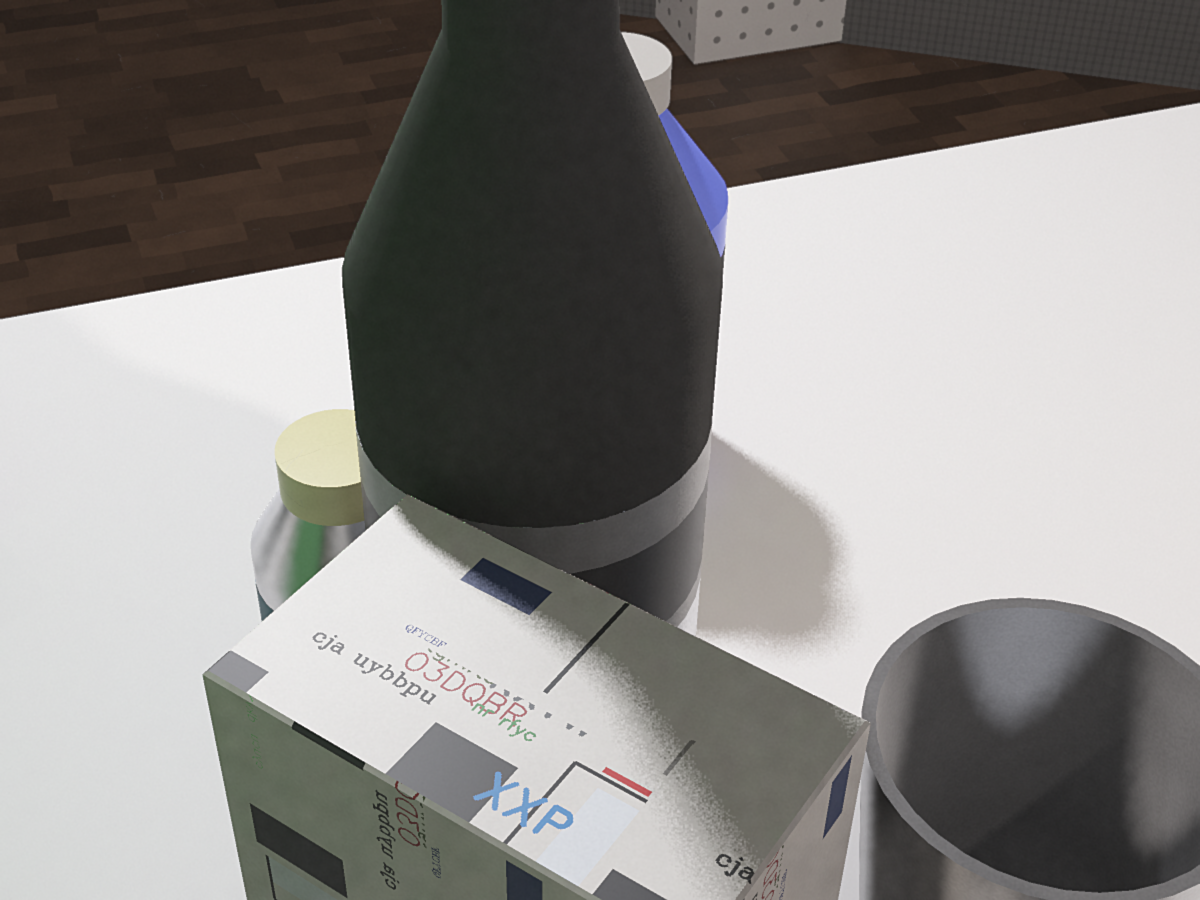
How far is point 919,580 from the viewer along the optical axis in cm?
54.2

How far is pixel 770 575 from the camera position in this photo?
542 mm

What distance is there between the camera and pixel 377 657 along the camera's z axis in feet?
0.990

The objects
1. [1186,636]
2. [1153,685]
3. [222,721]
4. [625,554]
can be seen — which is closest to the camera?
[222,721]

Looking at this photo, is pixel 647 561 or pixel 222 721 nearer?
pixel 222 721

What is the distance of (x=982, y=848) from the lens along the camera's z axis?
0.422m

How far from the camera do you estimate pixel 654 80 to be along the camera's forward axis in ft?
1.576

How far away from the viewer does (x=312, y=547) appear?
430 millimetres

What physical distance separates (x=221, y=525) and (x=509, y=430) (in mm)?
256

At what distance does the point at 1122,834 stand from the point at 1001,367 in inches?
10.19

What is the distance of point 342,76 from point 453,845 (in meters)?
2.294

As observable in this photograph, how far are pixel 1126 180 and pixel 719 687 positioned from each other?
494mm

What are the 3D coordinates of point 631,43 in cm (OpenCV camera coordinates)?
(0.9, -11.7, 49.4)

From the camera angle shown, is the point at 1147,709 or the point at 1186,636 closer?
the point at 1147,709

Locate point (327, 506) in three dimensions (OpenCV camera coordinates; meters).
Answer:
(-0.067, 0.014, 0.423)

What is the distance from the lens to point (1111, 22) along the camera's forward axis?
8.043 ft

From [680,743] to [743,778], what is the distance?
1.2 cm

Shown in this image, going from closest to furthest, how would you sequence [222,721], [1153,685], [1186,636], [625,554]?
[222,721], [625,554], [1153,685], [1186,636]

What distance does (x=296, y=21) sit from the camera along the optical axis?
8.506ft

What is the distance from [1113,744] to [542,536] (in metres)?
0.145

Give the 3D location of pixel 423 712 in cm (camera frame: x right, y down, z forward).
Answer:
(-3.0, 4.5, 29.3)

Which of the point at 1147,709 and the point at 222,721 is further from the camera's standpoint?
the point at 1147,709

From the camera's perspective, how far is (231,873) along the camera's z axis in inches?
17.89
